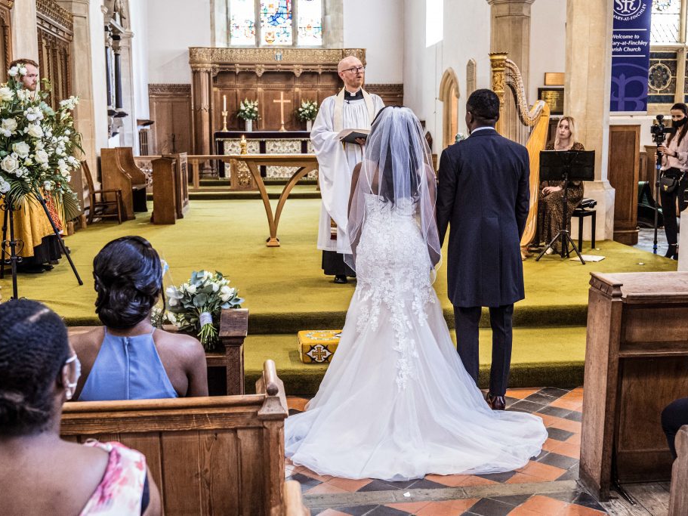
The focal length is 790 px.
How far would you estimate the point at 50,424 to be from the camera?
4.64ft

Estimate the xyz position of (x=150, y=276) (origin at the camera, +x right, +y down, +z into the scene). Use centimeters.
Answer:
(-50, 5, 203)

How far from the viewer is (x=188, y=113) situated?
58.5 feet

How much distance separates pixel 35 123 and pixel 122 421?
346 cm

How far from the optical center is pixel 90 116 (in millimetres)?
11284

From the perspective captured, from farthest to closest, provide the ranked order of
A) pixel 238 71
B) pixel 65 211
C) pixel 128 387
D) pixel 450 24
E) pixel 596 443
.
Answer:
pixel 238 71 → pixel 450 24 → pixel 65 211 → pixel 596 443 → pixel 128 387

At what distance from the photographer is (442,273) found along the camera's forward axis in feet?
23.4

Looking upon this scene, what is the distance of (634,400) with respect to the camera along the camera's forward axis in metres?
3.43

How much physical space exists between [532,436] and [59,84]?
8842 millimetres

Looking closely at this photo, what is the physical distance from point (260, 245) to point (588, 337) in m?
5.39

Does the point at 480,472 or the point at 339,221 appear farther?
the point at 339,221

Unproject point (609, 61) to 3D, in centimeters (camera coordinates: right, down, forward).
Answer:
(298, -220, 882)

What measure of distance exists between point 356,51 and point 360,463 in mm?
15267

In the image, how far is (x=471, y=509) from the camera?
3220mm

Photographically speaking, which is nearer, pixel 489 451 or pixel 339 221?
pixel 489 451

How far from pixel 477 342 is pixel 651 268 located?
3.58 meters

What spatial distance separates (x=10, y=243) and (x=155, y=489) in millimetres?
4031

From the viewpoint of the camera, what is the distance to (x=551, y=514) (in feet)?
10.5

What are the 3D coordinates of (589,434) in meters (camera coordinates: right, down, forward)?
(1.07, 0.77, 3.45)

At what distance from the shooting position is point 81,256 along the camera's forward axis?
25.5 ft

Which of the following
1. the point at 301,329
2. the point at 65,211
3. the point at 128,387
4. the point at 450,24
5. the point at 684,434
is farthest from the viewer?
the point at 450,24

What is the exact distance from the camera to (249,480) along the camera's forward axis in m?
2.02

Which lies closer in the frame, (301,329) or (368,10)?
(301,329)
